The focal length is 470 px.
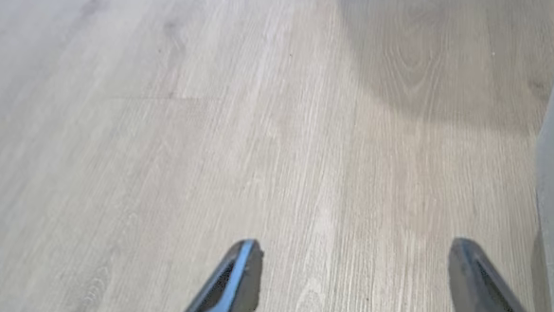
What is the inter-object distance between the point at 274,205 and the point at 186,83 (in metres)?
0.26

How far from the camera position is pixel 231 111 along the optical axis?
2.134 ft

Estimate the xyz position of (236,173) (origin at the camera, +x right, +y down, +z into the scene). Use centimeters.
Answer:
(-4.7, 2.1, 58.3)

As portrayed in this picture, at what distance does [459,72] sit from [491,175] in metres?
0.17

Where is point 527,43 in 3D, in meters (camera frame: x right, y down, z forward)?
(0.350, -0.160, 0.616)

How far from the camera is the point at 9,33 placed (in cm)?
87.4

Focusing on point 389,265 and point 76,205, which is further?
point 76,205

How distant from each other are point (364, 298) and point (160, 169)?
0.31 m

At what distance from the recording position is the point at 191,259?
521 mm

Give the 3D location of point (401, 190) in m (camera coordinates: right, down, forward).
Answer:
(0.141, 0.038, 0.516)

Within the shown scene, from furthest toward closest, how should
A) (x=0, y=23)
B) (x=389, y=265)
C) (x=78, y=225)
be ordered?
(x=0, y=23), (x=78, y=225), (x=389, y=265)

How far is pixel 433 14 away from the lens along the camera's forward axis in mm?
690

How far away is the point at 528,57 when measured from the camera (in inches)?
23.62

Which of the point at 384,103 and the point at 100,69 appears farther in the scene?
the point at 100,69

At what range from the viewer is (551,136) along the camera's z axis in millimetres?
336

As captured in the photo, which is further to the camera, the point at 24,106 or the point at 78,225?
the point at 24,106

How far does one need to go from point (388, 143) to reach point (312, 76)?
16.2 cm

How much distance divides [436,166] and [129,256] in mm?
360

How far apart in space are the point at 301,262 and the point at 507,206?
0.754 ft

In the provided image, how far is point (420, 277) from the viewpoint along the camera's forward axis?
1.474 feet

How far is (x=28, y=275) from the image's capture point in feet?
1.82

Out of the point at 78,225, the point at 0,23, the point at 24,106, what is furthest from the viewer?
the point at 0,23

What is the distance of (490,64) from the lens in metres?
0.60
